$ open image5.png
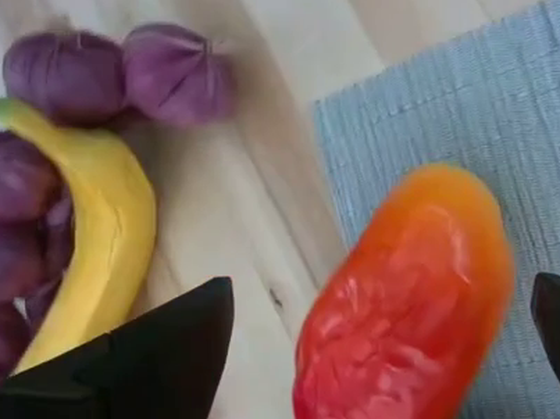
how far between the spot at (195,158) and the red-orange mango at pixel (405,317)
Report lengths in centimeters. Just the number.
15.0
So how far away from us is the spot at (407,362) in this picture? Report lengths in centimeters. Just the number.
13.9
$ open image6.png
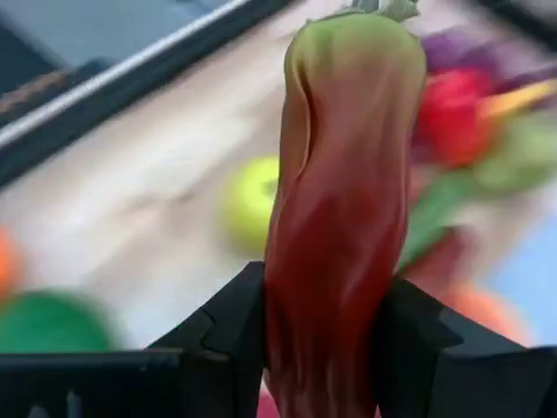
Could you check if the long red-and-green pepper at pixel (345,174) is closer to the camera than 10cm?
Yep.
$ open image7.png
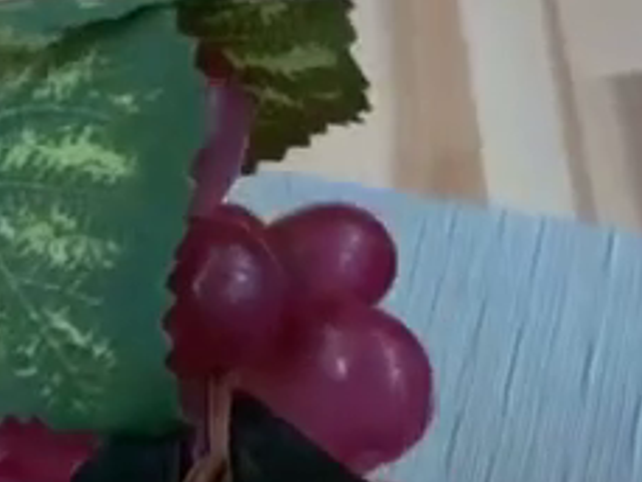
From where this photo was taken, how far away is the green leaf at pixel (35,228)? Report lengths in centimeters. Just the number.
9.7
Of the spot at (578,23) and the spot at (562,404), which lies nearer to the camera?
spot at (562,404)
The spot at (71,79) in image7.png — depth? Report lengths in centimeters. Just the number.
10.3
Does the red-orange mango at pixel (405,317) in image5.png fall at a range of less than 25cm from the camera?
Yep.
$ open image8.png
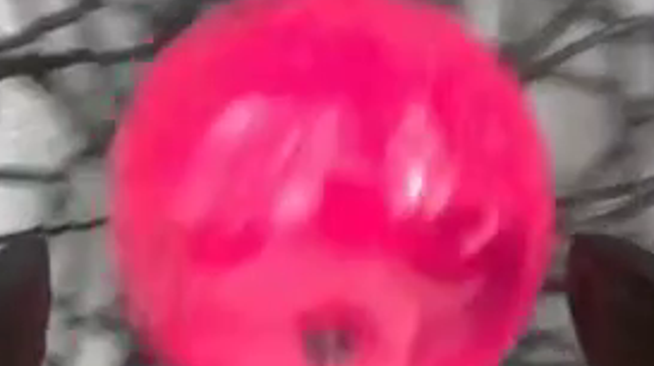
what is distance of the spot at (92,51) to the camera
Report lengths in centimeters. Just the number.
19.5
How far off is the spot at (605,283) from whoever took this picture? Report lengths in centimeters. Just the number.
10.3
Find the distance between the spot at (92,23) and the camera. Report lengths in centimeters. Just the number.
19.3
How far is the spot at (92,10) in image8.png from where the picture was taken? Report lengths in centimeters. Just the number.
19.3
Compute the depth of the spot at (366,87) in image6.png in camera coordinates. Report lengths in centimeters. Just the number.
7.7
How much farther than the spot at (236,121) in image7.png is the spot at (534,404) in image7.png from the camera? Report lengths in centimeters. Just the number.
28.4
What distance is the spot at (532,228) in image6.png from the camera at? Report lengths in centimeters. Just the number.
38.9
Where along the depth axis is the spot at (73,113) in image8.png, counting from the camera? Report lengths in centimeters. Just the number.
19.6
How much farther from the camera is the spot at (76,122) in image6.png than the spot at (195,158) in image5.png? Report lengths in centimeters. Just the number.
5.5
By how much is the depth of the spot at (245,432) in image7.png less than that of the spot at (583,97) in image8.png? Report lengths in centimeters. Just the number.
11.3
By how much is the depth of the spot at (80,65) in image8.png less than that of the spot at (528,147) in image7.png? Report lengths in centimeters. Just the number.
26.2
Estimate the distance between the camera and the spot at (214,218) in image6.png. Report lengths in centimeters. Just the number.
30.6
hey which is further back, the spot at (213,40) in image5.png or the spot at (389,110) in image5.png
spot at (213,40) in image5.png
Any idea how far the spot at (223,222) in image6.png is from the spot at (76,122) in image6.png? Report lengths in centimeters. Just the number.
14.5
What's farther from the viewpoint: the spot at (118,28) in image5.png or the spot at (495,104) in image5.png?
spot at (118,28) in image5.png
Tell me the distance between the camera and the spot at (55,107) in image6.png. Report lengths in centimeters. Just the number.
30.2
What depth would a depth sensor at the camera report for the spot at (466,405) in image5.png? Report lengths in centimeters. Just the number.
17.3
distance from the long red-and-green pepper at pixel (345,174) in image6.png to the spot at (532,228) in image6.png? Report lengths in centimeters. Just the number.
39.9
